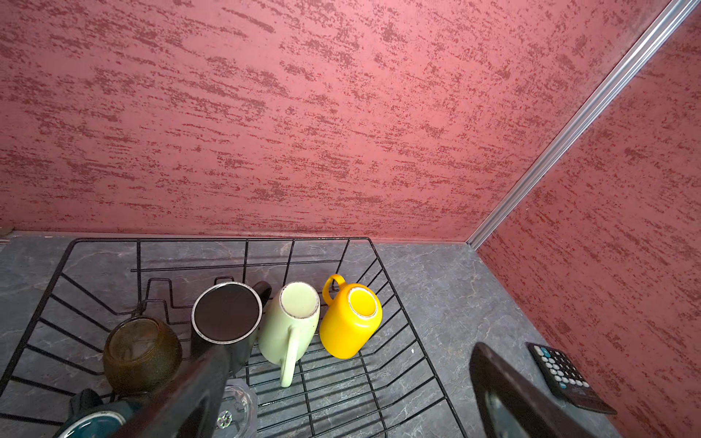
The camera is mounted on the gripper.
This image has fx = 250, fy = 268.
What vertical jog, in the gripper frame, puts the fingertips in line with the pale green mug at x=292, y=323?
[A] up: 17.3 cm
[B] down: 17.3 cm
B

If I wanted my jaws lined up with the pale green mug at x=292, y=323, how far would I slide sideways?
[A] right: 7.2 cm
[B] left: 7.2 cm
B

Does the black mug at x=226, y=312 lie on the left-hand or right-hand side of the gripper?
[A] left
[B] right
A

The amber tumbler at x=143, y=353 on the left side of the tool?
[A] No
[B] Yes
B

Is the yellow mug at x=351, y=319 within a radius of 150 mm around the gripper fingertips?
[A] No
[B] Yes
A

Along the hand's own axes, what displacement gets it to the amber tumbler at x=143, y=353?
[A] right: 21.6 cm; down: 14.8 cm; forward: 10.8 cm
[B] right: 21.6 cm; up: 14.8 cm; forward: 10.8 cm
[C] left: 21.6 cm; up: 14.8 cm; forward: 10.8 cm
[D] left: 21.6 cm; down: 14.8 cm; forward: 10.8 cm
D

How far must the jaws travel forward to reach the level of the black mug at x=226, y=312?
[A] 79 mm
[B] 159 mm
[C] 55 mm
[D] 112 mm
B

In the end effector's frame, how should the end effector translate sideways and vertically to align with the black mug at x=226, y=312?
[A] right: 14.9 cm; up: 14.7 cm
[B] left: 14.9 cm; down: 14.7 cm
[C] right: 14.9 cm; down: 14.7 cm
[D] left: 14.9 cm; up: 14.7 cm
B

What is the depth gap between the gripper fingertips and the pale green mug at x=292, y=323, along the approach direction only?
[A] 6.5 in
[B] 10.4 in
A

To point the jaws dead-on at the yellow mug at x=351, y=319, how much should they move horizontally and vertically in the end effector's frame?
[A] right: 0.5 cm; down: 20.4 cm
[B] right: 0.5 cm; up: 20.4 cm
A

